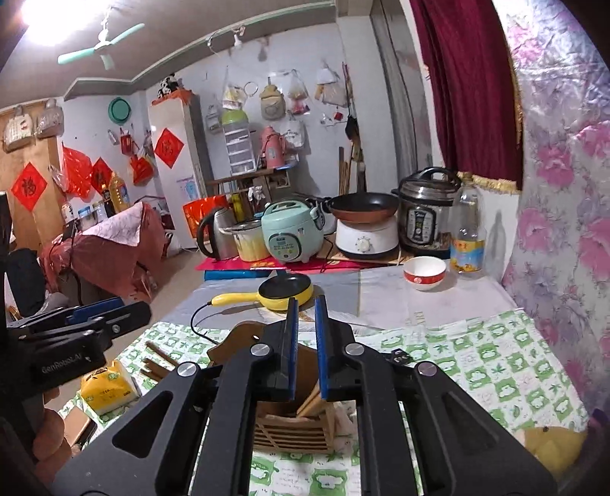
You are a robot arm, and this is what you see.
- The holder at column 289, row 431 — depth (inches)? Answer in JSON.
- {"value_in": 7.6}
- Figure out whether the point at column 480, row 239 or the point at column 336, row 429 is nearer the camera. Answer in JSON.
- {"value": "point at column 336, row 429"}
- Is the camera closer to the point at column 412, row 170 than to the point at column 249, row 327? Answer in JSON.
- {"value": false}
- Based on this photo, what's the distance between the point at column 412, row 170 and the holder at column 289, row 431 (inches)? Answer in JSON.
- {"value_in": 87.4}
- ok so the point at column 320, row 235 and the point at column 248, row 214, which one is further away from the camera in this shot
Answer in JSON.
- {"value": "point at column 248, row 214"}
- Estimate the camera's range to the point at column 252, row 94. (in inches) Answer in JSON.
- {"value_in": 78.6}
